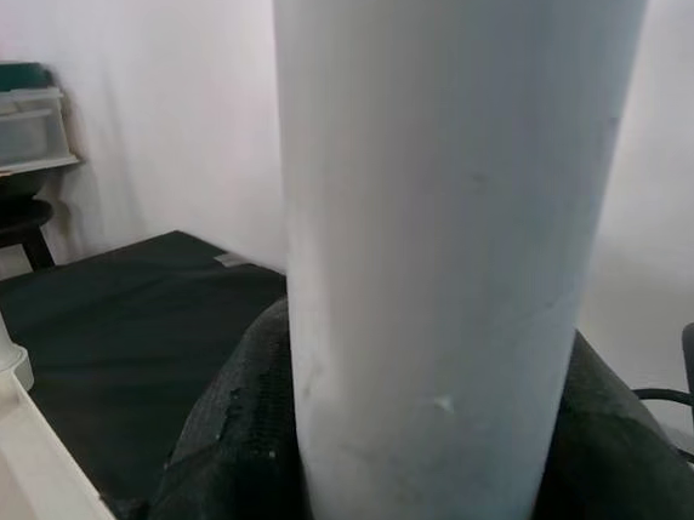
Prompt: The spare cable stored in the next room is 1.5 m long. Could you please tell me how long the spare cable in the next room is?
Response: 1.5 m

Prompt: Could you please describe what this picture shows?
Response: A large, pale cylindrical object fills the middle of the view in front of a dark flat surface and a plain light wall, with a stool and a plastic container at the left edge.

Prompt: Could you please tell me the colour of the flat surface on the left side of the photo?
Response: Black or very dark

Prompt: How far away from the viewer does the point at column 66, row 3 sit? I need it in inches.
Response: 31.3 in

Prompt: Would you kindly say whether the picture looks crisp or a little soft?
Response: A little soft

Prompt: How far into the scene is the spot at column 455, row 241, counting from the camera? I need it in inches.
Response: 2.0 in

Prompt: please estimate depth for the point at column 556, row 458
I need it in inches.
Response: 2.3 in

